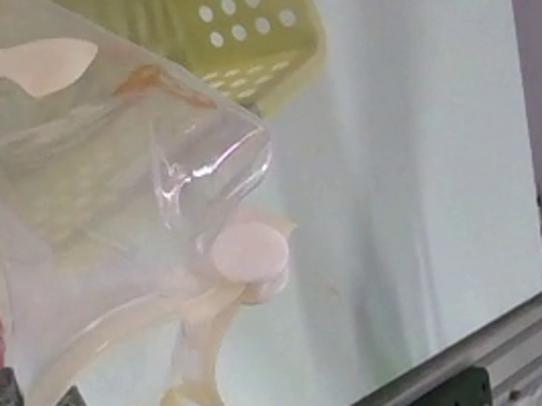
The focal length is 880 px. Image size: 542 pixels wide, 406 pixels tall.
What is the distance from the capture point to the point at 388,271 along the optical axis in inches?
25.60

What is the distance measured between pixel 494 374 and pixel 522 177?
16.7cm

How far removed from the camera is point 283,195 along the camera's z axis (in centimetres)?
56.7

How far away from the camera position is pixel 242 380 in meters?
0.533

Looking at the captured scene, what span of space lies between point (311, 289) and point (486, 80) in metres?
0.270

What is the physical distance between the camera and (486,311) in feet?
2.463

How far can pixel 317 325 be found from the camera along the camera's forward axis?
588 millimetres

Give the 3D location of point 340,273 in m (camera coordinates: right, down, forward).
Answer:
(0.042, 0.047, 0.607)

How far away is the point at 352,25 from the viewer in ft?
2.058

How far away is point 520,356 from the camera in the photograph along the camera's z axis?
78.8 cm

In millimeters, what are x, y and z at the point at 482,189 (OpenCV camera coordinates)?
(157, -8, 749)

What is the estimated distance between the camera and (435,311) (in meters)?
0.694

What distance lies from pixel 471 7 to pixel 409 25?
0.089 metres

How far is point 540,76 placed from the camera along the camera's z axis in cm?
86.8

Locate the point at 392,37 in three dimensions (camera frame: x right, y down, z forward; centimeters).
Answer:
(7.9, -11.4, 66.2)
